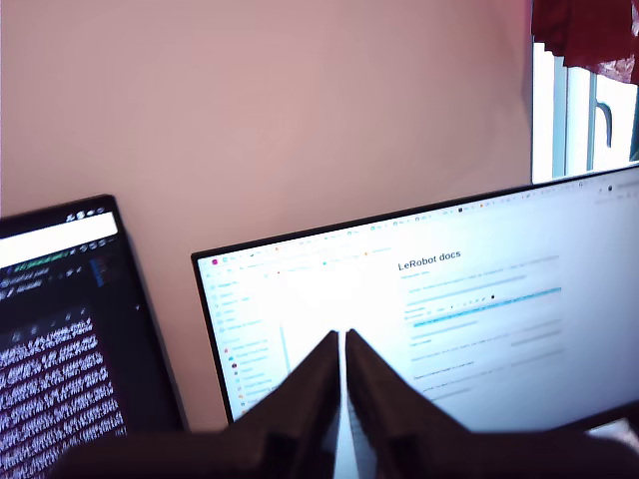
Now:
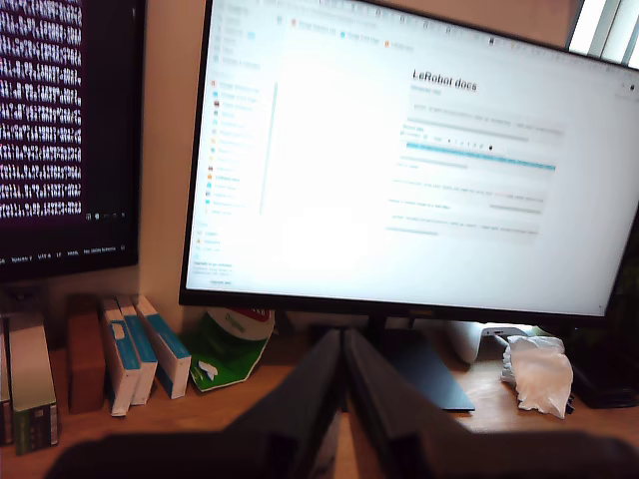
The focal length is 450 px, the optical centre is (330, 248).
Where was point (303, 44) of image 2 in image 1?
[292, 286]
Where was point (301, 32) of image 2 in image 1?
[287, 278]
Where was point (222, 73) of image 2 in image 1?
[231, 340]
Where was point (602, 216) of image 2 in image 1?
[622, 308]
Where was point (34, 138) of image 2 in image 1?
hidden
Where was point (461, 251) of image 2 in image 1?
[499, 393]
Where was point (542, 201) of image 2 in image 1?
[559, 320]
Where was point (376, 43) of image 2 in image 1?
[357, 257]
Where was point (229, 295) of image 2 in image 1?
out of view
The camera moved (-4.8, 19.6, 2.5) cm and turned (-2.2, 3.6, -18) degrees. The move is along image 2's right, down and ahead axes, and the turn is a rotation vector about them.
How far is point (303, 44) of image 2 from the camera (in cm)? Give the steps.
Same point in image 1: (292, 286)
Lens distortion: small
With the camera's turn undone = (292, 286) rotated by (2.2, -3.6, 18) degrees = (257, 251)
Shift in y = 251 - 44 = 207 px
Pixels from centre = 251 - 248 = 3 px
Depth = (focal length · move down - pixels from centre · move ahead) / shift = (450 · 19.6 - 3 · 2.5) / 207 = (8820 - 7.5) / 207 = 8812.5 / 207 = 42.6 cm
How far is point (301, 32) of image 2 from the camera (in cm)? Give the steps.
Same point in image 1: (287, 278)
Lens distortion: small
With the camera's turn undone = (287, 278) rotated by (2.2, -3.6, 18) degrees = (254, 242)
Shift in y = 242 - 32 = 210 px
Pixels from centre = 242 - 248 = -6 px
Depth = (focal length · move down - pixels from centre · move ahead) / shift = (450 · 19.6 - (-6) · 2.5) / 210 = (8820 - (-15)) / 210 = 8835 / 210 = 42.1 cm
